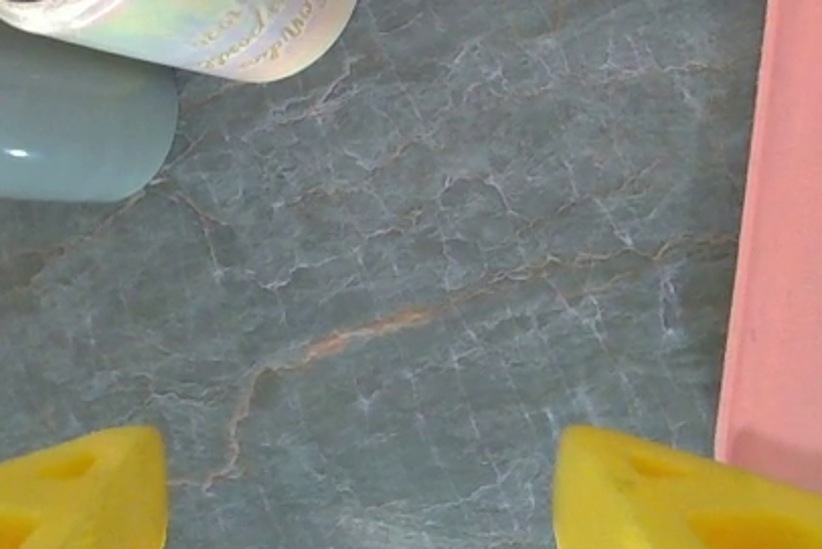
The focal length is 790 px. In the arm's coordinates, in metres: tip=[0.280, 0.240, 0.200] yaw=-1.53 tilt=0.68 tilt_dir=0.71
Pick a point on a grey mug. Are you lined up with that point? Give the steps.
Grey mug: pixel (9, 114)
Going straight down, the gripper lands at: (612, 304)
Error right in the picture ≈ -0.179 m
Error up in the picture ≈ 0.063 m
Picture right, in the arm's axes = (cos(yaw), sin(yaw)) = (cos(-1.53), sin(-1.53)) = (0.041, -0.999)
Picture up, in the arm's axes = (-sin(yaw), cos(yaw)) = (0.999, 0.041)
Move = error right × picture right + error up × picture up = -0.179 × (0.041, -0.999) + 0.063 × (0.999, 0.041) = (0.056, 0.181) m
New position = tip + move = (0.280, 0.240) + (0.056, 0.181) = (0.336, 0.421) m
Length of the move = √(0.056² + 0.181²) = 0.189 m
Lined up (within 0.02 m)? 0.189 ≥ 0.02, so no
